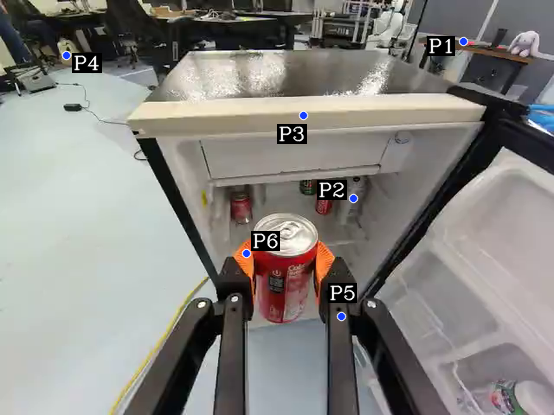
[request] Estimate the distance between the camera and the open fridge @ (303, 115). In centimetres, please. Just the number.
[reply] 23.5
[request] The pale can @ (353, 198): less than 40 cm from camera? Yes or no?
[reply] no
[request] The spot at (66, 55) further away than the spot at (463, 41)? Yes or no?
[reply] yes
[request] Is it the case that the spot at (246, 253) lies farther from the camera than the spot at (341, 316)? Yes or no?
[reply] yes
